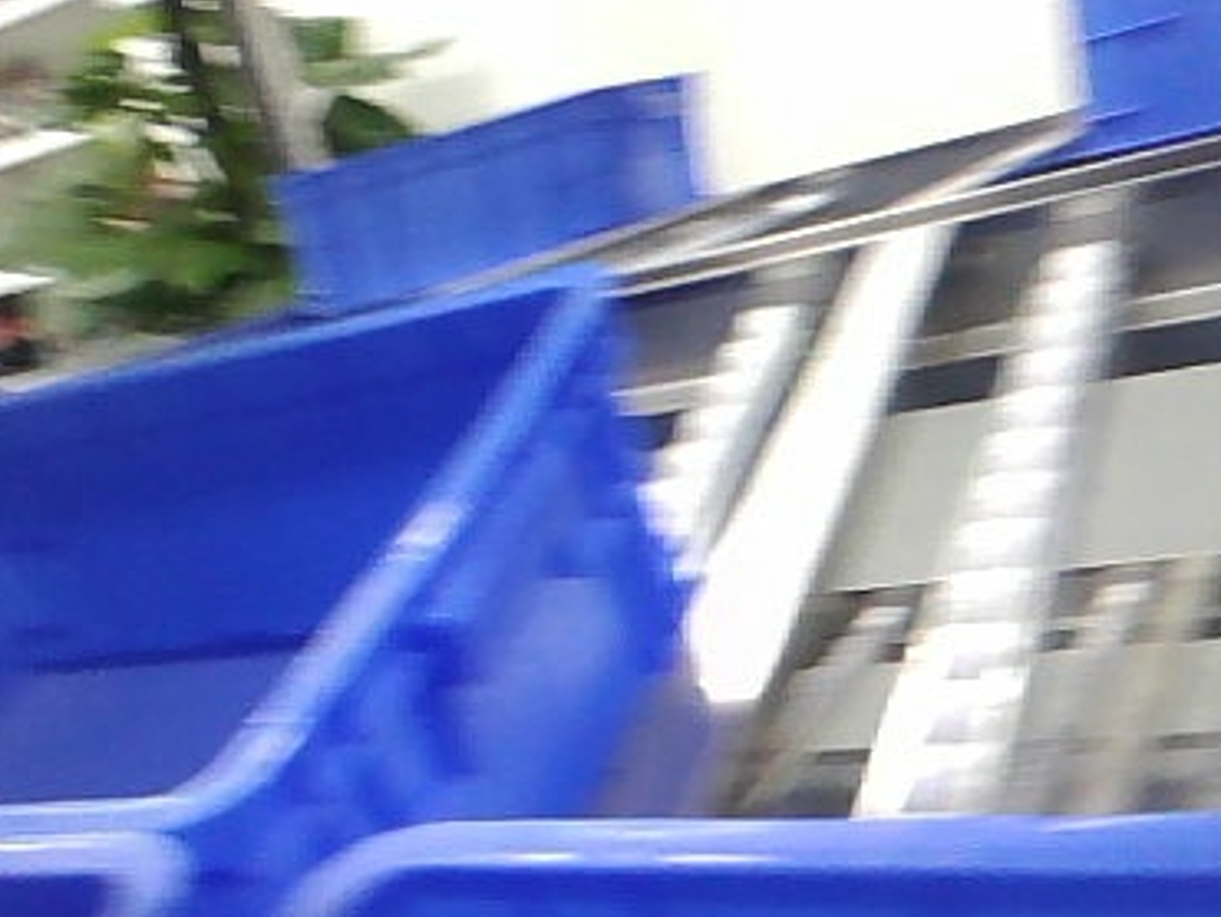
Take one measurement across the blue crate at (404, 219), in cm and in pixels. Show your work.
Actual size: about 47.7 cm
Edge pixels: (295, 251), (689, 140)
Size in the image = sqrt((689 - 295)^2 + (251 - 140)^2) = 409 px
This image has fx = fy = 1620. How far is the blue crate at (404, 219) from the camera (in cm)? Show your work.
Depth = focal length * actual size / size in the image = 1620 * 47.7 / 409 = 188.9 cm
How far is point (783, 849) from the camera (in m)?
0.333
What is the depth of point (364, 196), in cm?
184.7
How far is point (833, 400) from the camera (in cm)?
80.7
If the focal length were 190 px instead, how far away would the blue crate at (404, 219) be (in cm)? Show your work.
Depth = focal length * actual size / size in the image = 190 * 47.7 / 409 = 22.2 cm
